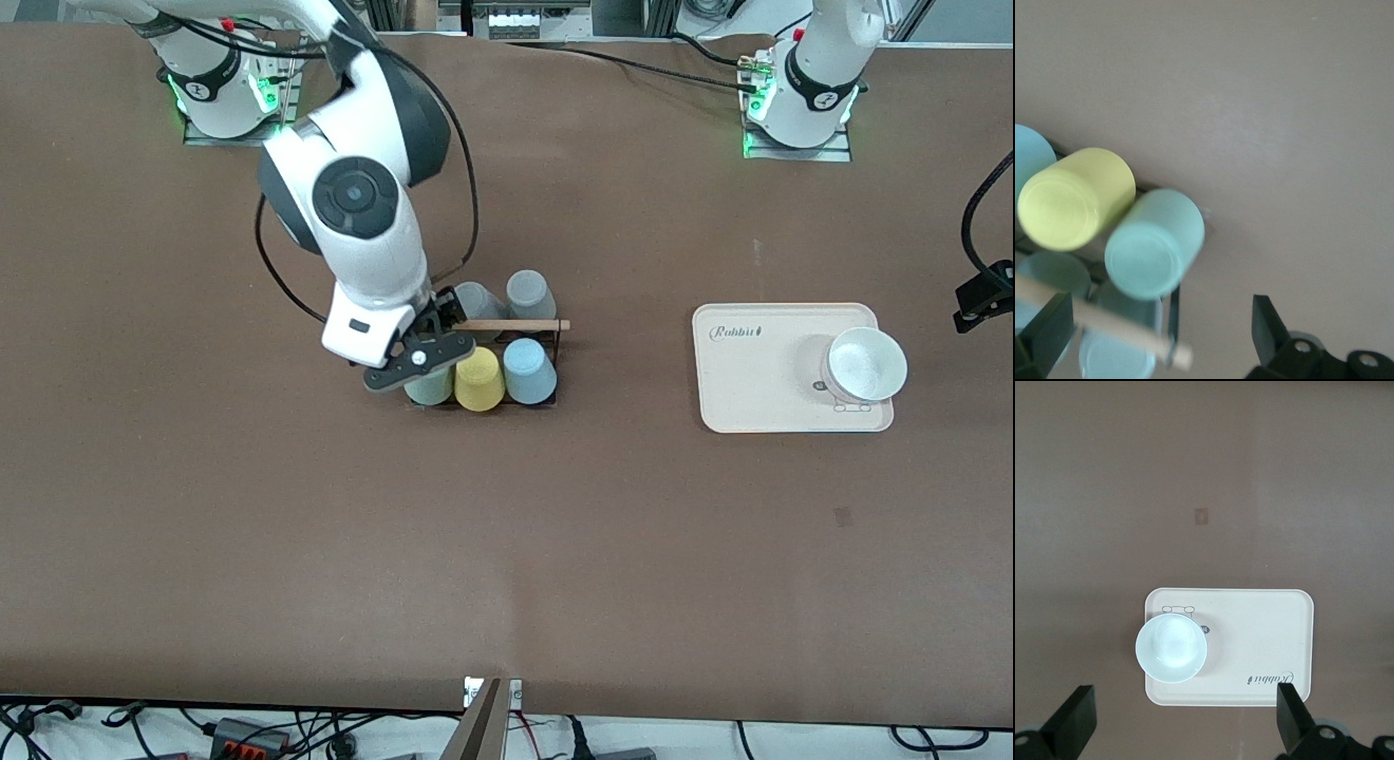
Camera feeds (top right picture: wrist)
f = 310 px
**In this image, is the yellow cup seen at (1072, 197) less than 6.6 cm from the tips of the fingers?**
no

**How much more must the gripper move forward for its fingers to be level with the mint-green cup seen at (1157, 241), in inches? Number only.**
2.2

